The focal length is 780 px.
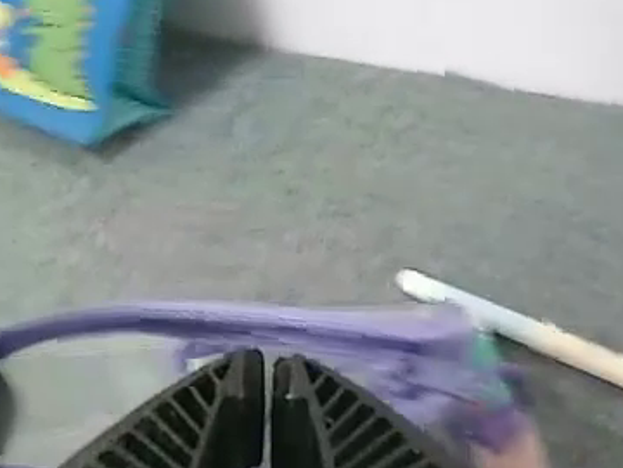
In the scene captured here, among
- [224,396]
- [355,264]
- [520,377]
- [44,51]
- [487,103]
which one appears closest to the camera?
[224,396]

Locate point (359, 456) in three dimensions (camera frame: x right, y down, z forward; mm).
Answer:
(6, 29, 102)

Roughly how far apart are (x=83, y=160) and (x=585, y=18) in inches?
13.03

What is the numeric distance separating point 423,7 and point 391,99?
6.3cm

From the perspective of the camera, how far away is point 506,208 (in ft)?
1.33

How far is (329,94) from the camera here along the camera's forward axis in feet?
1.72

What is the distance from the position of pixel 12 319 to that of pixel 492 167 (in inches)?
10.85

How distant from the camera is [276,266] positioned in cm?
41.3

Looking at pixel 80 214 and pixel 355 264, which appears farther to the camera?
pixel 80 214

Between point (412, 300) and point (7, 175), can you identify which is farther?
point (7, 175)

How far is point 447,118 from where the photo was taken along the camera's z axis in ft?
1.56

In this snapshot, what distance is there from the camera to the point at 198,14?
652 mm

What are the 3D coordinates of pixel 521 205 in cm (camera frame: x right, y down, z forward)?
(11.0, -1.5, 40.5)

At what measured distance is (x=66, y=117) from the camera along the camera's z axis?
1.801ft

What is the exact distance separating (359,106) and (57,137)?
0.22 metres

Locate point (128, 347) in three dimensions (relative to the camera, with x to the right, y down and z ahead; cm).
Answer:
(-9.1, 5.7, 39.4)

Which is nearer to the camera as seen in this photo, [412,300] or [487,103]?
[412,300]

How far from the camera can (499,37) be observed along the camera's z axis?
1.585ft

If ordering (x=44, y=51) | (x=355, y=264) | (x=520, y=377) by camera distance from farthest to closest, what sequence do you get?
(x=44, y=51) → (x=355, y=264) → (x=520, y=377)

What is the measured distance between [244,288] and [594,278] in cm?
17.2

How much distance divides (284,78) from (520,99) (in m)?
0.17

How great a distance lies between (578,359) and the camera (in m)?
0.32

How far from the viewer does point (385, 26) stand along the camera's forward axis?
534 millimetres
